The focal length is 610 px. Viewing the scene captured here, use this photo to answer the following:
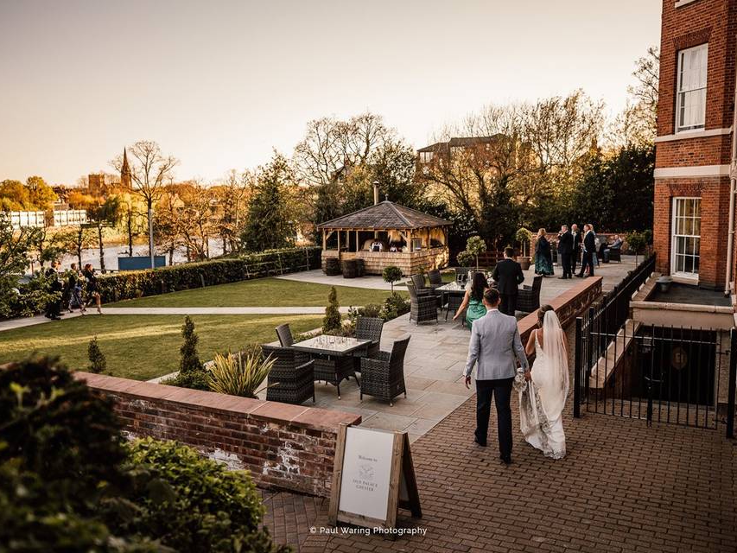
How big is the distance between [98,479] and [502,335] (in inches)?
214

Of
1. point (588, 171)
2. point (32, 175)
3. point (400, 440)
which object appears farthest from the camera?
point (32, 175)

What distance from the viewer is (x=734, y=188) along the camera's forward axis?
1459 centimetres

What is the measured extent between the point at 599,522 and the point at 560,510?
39cm

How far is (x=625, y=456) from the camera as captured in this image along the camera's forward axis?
294 inches

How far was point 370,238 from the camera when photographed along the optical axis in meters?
35.1

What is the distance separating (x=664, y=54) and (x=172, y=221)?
37184mm

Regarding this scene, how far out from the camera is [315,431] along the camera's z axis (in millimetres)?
6262

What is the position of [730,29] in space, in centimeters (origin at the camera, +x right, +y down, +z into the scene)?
(922, -628, 1558)

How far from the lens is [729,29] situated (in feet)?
51.1

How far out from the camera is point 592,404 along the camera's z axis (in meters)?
9.72

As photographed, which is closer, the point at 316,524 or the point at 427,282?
the point at 316,524

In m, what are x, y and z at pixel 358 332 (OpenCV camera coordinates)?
(-0.18, 1.07, 11.78)

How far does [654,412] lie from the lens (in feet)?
30.6

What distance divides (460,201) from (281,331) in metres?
28.8

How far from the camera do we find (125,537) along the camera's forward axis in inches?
105

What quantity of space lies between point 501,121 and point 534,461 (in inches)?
1339

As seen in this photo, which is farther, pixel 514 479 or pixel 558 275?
pixel 558 275

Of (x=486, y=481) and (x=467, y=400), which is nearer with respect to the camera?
(x=486, y=481)

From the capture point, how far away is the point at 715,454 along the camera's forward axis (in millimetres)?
7505

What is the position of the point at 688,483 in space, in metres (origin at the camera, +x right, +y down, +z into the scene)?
(3.49, 2.26, 6.69)

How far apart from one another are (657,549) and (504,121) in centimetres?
3585

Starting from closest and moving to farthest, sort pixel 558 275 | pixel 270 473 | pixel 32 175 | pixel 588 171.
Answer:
1. pixel 270 473
2. pixel 558 275
3. pixel 588 171
4. pixel 32 175
